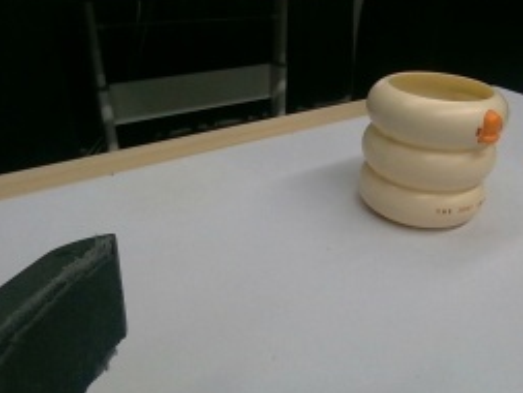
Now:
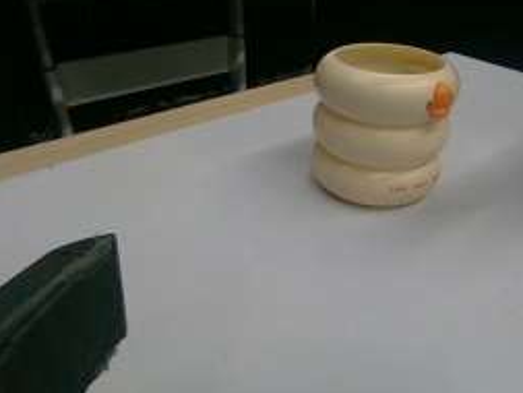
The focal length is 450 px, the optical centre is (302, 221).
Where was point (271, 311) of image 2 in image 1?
[318, 320]
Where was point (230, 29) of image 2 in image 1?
[273, 58]
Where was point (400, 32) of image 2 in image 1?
[440, 65]
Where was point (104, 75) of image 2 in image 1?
[152, 97]
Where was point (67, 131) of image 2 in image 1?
[113, 147]
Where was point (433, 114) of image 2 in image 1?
[481, 140]
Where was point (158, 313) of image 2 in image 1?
[210, 314]
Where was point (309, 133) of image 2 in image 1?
[357, 154]
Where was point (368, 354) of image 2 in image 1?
[413, 367]
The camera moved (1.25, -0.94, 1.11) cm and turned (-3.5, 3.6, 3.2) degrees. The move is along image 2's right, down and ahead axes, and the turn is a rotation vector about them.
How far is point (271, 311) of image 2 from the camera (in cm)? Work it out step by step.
Same point in image 1: (318, 320)
Lens distortion: small
Without the rotation = (318, 320) rotated by (3.5, -3.6, -3.2) degrees = (294, 291)
Disparity in x = 294 - 271 = 23 px
Pixels from centre = 294 - 302 = -8 px
Depth = (focal length · move right - pixels from centre · move ahead) / disparity = (450 · 1.25 - (-8) · 1.11) / 23 = (562.5 - (-8.88)) / 23 = 571.38 / 23 = 24.8 cm
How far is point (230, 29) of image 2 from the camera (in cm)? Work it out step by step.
Same point in image 1: (273, 58)
Lens distortion: small
Without the rotation = (273, 58) rotated by (3.5, -3.6, -3.2) degrees = (233, 28)
Disparity in x = 233 - 230 = 3 px, too small to triangulate
Depth ≈ 182.3 cm
